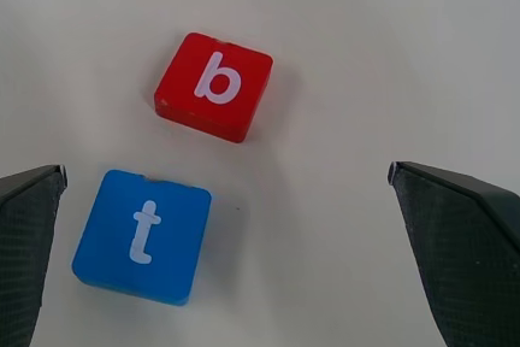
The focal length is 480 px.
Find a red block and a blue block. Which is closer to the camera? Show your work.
Red block: pixel (211, 87), depth ~ 15.8 cm
Blue block: pixel (145, 229), depth ~ 13.2 cm
Comparison: 13.2 < 15.8
Closer: blue block
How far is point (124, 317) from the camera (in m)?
0.134
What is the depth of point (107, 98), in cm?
17.5
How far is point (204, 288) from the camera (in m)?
0.139
